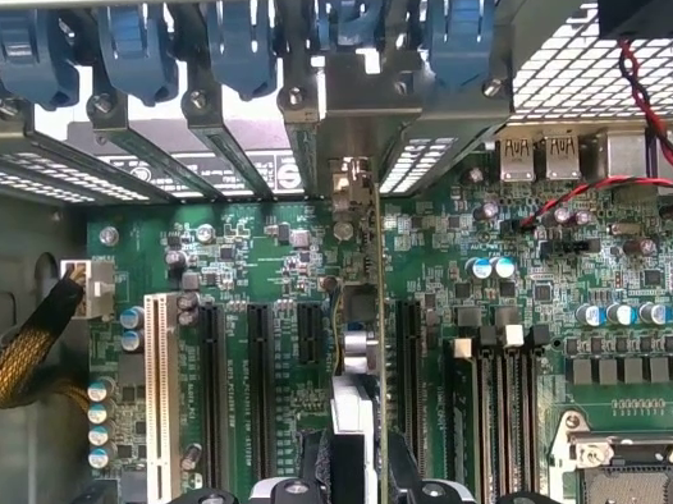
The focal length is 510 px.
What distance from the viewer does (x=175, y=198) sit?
0.679 feet

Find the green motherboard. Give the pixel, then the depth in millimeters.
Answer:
(277, 253), 214 millimeters

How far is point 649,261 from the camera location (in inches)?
8.52

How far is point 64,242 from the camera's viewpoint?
0.207 m

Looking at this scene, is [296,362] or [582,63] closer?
[582,63]

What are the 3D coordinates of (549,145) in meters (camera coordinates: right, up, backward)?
(0.083, 0.042, -0.201)

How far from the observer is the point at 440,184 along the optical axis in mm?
216

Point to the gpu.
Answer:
[361, 330]

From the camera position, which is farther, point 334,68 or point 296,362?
point 296,362

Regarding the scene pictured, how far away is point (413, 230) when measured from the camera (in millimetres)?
215

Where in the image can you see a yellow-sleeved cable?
(27, 354)

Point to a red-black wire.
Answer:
(649, 110)

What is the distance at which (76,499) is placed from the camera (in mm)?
195

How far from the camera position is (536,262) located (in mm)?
215

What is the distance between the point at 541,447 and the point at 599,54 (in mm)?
157

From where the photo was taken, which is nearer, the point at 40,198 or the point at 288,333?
the point at 40,198

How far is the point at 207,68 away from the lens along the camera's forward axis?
4.05 inches

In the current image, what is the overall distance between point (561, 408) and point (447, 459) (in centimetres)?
5.2

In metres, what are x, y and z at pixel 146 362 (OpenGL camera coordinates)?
(-0.077, -0.045, -0.199)

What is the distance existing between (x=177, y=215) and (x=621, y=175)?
0.568 feet

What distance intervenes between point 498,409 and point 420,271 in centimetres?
6.5
